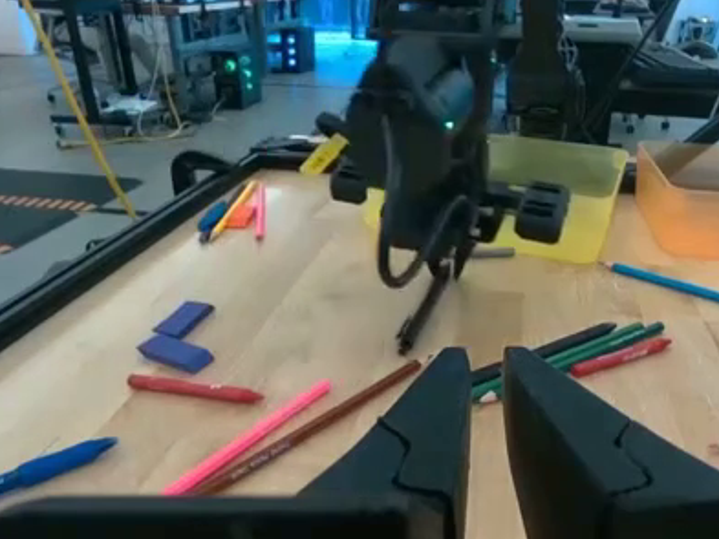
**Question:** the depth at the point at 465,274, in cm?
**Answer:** Its depth is about 51.0 cm.

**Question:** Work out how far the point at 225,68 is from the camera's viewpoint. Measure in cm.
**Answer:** Depth: 511.5 cm.

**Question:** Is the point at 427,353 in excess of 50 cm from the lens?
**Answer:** no

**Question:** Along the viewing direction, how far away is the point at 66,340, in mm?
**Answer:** Looks like 441 mm.

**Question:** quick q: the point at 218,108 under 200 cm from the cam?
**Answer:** no

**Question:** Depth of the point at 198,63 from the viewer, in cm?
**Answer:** Estimated at 500.1 cm.

